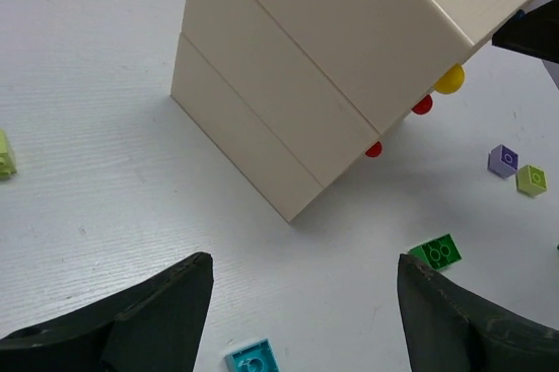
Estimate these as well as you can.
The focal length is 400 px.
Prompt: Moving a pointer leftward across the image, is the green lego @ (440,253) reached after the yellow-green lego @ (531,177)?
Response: yes

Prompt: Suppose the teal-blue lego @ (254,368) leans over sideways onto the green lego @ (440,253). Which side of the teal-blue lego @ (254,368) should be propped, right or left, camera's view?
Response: right

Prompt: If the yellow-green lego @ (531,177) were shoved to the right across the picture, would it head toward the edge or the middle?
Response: the edge

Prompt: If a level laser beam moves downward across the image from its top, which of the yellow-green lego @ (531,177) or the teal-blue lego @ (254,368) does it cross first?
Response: the yellow-green lego

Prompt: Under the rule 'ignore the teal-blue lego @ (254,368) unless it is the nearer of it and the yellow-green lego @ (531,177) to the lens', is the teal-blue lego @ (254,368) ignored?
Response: no

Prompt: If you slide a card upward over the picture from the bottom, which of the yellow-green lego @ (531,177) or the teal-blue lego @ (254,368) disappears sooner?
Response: the teal-blue lego

